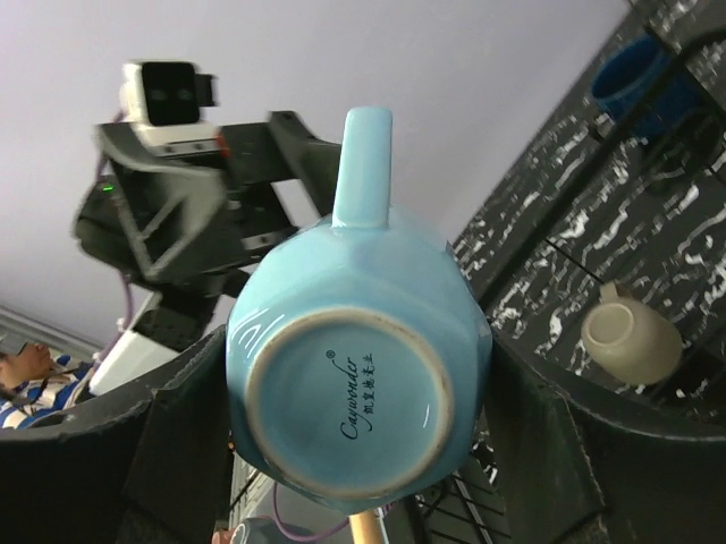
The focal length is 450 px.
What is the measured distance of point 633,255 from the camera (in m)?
0.471

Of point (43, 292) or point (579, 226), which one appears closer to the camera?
point (579, 226)

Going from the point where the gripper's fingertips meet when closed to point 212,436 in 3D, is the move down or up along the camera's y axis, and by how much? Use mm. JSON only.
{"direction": "down", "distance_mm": 19}

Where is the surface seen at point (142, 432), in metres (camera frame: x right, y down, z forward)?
(-0.038, 0.026, 0.073)

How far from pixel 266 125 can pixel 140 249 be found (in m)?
0.138

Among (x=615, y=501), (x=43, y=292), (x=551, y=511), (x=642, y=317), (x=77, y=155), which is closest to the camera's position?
(x=615, y=501)

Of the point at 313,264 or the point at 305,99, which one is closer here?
the point at 313,264

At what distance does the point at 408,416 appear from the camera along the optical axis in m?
0.097

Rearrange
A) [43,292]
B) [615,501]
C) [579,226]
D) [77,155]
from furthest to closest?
[43,292] → [77,155] → [579,226] → [615,501]

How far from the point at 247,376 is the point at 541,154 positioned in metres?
0.720

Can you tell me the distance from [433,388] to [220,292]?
1.036 feet

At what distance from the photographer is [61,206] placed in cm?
69.3

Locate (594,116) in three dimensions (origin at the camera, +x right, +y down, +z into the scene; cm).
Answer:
(33.2, -23.5, 64.3)

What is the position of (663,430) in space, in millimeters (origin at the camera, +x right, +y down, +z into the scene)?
(42, 22, 63)

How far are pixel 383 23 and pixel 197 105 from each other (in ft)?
1.563

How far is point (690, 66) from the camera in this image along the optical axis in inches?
21.13

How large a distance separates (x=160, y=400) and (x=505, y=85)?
2.619 ft

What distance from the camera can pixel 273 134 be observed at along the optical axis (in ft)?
1.060

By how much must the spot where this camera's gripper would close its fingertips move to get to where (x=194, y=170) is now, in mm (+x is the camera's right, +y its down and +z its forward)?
(-80, -70, 60)

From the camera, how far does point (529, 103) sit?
766mm

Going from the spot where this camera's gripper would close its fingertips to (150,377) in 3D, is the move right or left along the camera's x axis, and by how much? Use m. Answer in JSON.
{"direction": "left", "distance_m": 0.046}

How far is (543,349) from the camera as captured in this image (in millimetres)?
509

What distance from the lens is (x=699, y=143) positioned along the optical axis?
47.2 cm

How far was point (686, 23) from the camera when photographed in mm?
583

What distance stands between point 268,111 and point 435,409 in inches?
27.13

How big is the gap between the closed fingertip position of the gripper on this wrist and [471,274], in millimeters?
580
